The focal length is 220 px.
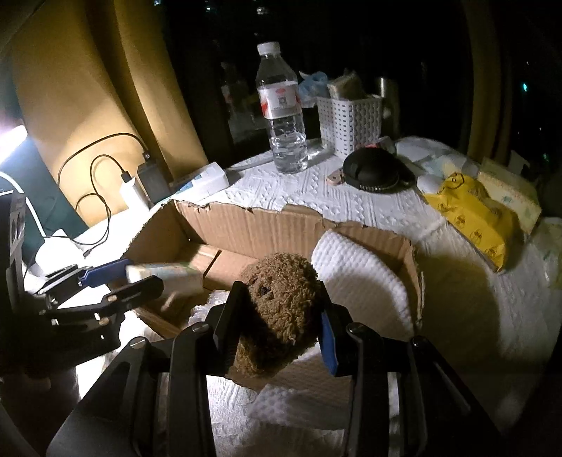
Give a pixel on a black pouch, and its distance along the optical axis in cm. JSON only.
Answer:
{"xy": [372, 169], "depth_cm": 27.0}

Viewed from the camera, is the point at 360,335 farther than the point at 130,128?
No

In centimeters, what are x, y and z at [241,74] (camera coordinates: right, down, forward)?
(-8.2, -34.5, 38.6)

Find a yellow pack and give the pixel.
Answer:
[471, 214]

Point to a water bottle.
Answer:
(281, 113)

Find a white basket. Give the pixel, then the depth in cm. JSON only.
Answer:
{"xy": [351, 120], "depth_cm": 31.5}

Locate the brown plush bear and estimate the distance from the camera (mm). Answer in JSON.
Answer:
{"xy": [281, 306], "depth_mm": 96}

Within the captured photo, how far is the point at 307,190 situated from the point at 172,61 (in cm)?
31.5

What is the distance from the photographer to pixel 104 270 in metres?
0.152

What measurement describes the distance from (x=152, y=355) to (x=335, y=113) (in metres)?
0.393

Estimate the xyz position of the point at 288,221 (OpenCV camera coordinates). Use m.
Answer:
(0.009, -0.007, 0.184)

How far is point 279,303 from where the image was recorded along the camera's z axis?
97 mm

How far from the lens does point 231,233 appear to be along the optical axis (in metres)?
0.226

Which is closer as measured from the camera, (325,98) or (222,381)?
(222,381)

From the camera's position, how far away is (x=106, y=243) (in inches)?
12.02

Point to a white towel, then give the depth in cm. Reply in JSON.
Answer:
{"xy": [358, 278], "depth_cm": 13.9}

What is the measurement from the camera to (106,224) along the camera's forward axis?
338 millimetres

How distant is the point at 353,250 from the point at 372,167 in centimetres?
17.5

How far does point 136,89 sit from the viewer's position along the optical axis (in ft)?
0.716

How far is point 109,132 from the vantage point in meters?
0.240

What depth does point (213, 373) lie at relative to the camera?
0.062 meters

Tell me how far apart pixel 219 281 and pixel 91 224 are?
0.365m

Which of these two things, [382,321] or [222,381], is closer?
[382,321]
